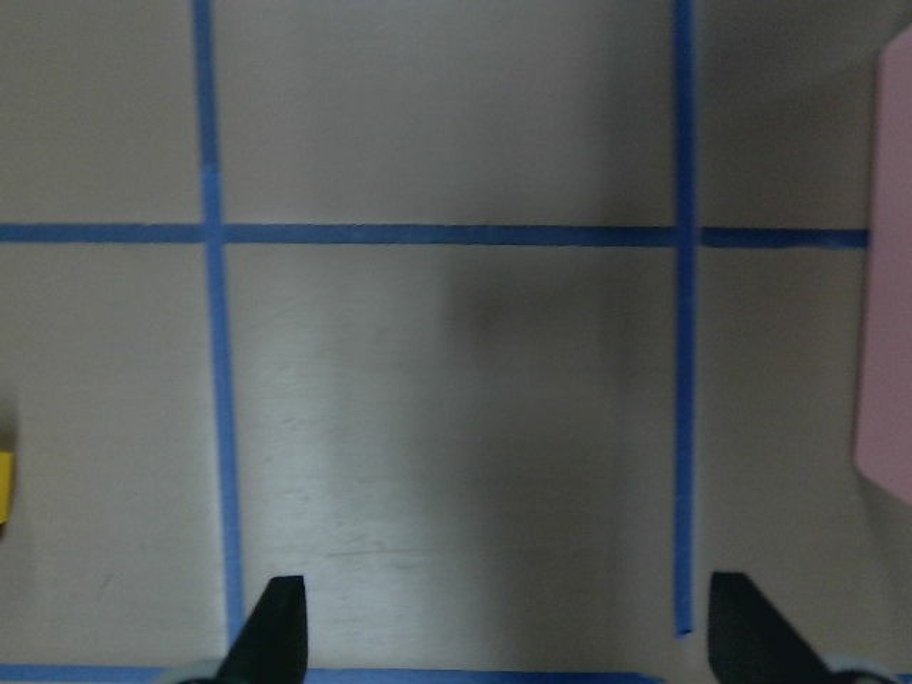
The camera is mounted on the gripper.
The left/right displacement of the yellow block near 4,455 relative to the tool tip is 25 centimetres to the left.
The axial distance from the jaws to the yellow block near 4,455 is 18 centimetres.
